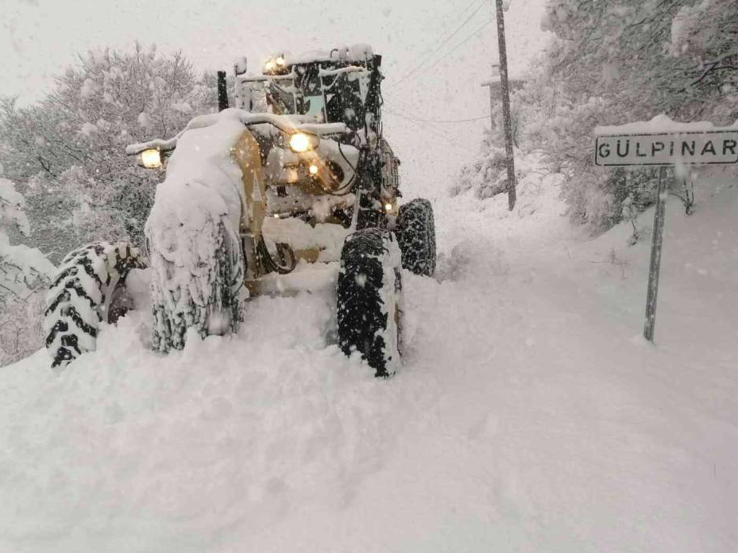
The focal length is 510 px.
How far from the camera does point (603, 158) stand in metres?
4.29

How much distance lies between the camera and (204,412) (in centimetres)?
254

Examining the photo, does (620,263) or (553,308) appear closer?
(553,308)

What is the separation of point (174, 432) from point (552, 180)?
64.3 feet

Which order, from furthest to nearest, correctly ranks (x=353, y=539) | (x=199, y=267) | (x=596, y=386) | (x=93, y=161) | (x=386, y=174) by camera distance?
(x=93, y=161) > (x=386, y=174) > (x=596, y=386) > (x=199, y=267) > (x=353, y=539)

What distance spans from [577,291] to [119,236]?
11.7 meters

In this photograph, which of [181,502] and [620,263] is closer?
[181,502]

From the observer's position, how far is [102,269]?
343 cm

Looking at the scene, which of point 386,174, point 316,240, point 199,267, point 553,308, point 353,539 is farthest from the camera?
point 386,174

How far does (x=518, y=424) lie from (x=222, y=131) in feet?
8.78

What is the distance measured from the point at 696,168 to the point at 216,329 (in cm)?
675

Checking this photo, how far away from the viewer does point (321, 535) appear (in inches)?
81.6

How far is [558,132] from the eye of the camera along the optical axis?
8.62 metres

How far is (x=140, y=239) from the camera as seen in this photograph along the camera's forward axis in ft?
44.9

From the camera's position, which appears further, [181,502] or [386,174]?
[386,174]

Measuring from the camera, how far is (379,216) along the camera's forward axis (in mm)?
5826

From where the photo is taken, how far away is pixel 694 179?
756 centimetres

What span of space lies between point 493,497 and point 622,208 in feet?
24.5

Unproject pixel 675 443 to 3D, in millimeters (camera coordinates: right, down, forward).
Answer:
(1646, 897, 2738)

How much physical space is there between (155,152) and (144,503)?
8.28ft

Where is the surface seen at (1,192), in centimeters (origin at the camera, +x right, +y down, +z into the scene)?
(-432, -99, 590)

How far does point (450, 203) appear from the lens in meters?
26.8

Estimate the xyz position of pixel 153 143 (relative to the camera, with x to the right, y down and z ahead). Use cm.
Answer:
(-154, -95, 362)
